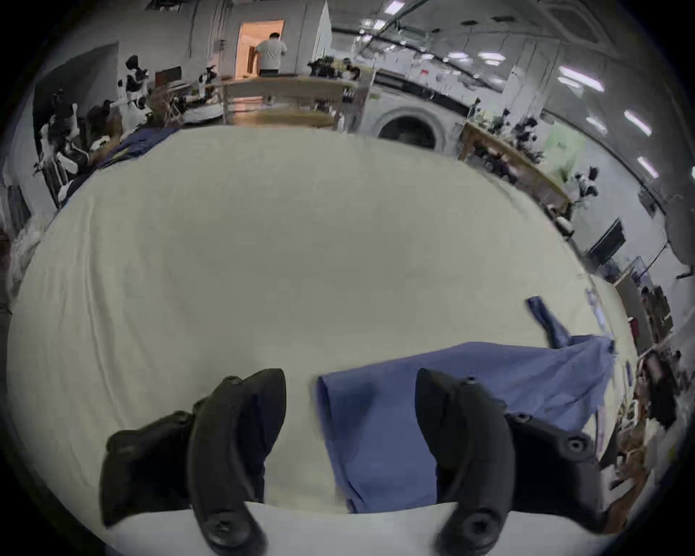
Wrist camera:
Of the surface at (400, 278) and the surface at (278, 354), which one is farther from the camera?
surface at (400, 278)
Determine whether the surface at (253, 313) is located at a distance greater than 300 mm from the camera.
Nope.
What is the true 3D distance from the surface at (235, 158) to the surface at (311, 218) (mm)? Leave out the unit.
271
